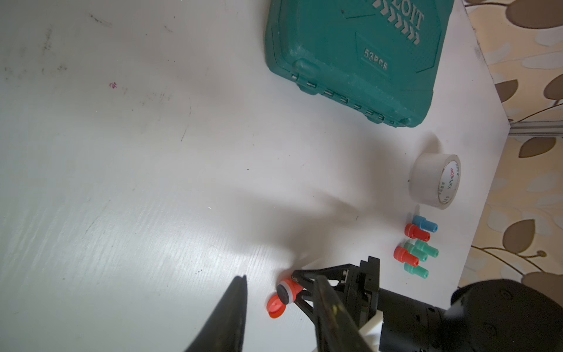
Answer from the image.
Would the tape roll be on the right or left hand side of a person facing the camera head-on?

left

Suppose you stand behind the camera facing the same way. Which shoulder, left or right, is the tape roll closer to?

right

